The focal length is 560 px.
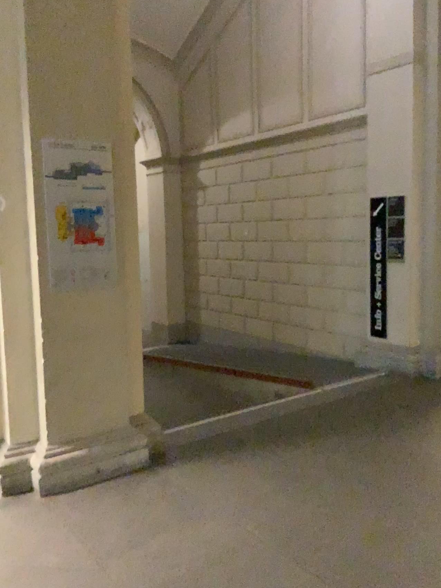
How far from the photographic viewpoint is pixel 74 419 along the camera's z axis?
3.48m

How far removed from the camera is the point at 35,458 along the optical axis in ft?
11.0

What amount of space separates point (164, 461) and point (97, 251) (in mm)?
1444

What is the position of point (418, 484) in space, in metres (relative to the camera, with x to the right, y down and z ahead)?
(1.17, 1.13, 3.31)

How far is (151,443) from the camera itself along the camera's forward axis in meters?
3.70

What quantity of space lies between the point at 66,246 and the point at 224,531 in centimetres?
183

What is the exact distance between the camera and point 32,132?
318 cm

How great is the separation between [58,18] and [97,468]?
2.69 m

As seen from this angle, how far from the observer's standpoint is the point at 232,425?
425cm

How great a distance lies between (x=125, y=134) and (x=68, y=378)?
1558mm

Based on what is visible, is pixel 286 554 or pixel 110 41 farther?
pixel 110 41

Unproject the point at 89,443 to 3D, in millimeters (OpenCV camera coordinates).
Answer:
(-812, 926, 3499)

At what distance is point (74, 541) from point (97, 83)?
8.46 feet

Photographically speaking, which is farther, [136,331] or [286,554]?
[136,331]

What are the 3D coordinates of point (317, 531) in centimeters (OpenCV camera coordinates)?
(49, 120, 284)

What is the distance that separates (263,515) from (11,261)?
2030 mm

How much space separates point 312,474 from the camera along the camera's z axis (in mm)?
3474

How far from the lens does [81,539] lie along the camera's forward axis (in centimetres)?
283

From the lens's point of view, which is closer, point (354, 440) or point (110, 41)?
point (110, 41)

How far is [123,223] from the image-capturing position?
3.54 m

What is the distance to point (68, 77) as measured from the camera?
129 inches

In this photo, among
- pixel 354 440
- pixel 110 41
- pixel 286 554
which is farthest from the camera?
pixel 354 440

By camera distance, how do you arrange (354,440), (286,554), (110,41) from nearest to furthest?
(286,554)
(110,41)
(354,440)
